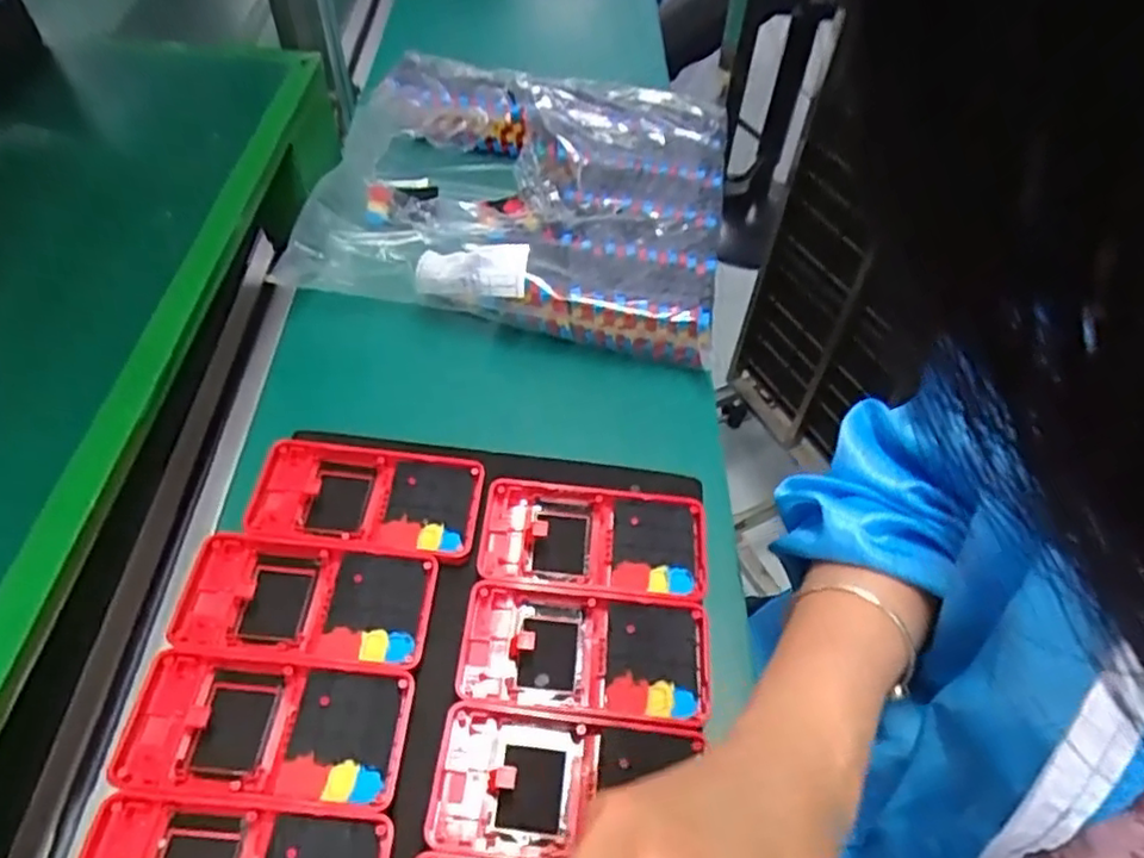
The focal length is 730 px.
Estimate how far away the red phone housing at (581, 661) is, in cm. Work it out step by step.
Endpoints: (461, 642), (709, 668)
Real size ≈ 12.5 cm
Apparent size = √((709 - 461)² + (668 - 642)²) = 249 px
Distance = focal length · real size / apparent size = 730 · 12.5 / 249 = 36.6 cm
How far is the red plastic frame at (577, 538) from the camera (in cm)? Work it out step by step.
Endpoints: (482, 527), (705, 551)
Real size ≈ 12.3 cm
Apparent size = √((705 - 482)² + (551 - 527)²) = 224 px
Distance = focal length · real size / apparent size = 730 · 12.3 / 224 = 40.1 cm
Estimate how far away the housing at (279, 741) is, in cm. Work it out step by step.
Endpoints: (131, 718), (404, 747)
Real size ≈ 12.5 cm
Apparent size = √((404 - 131)² + (747 - 718)²) = 275 px
Distance = focal length · real size / apparent size = 730 · 12.5 / 275 = 33.2 cm
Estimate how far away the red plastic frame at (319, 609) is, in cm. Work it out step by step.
Endpoints: (184, 587), (428, 620)
Real size ≈ 12.4 cm
Apparent size = √((428 - 184)² + (620 - 587)²) = 246 px
Distance = focal length · real size / apparent size = 730 · 12.4 / 246 = 36.8 cm
